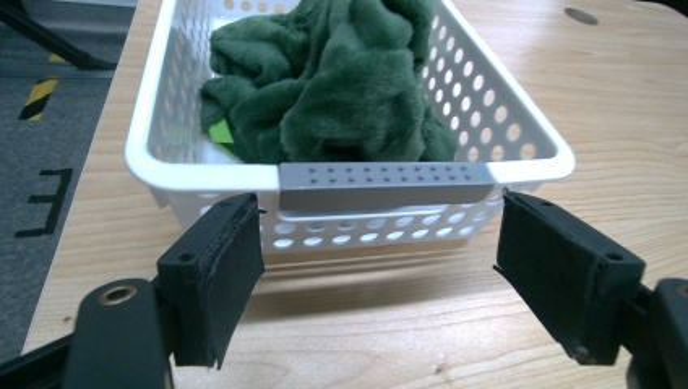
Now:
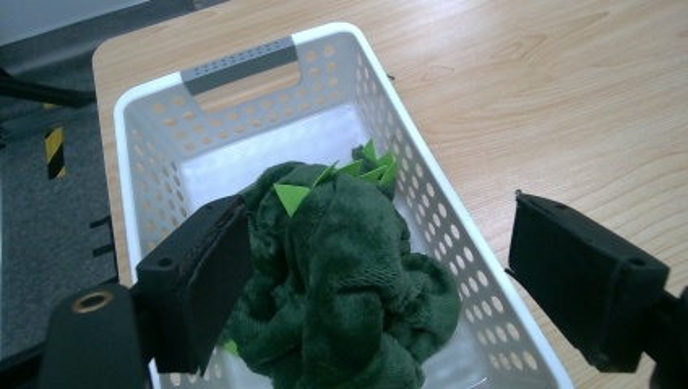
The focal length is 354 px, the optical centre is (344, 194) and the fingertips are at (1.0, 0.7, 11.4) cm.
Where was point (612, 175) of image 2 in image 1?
[591, 138]
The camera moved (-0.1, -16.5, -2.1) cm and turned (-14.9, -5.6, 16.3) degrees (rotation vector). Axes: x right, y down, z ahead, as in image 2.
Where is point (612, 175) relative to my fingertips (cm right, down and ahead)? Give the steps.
Same point in image 1: (591, 138)
Lens distortion: small
Without the rotation = (591, 138) rotated by (14.9, 5.6, -16.3) degrees = (633, -60)
Shift in y = -60 - 175 = -235 px
Pixels from centre = -60 - 194 = -254 px
Depth = (focal length * move down - pixels from centre * move ahead) / shift = (354 * (-16.5) - (-254) * (-2.1)) / (-235) = (-5841 - 533.4) / (-235) = -6374.4 / (-235) = 27.1 cm
Right of the camera ≈ 20.8 cm
Down from the camera ≈ -1.5 cm
Offset = (right, down, depth) - fingertips = (20.8, -1.5, 27.1) - (1.0, 0.7, 11.4) = (19.8, -2.2, 15.7) cm
Is that point where the fingertips would close? no
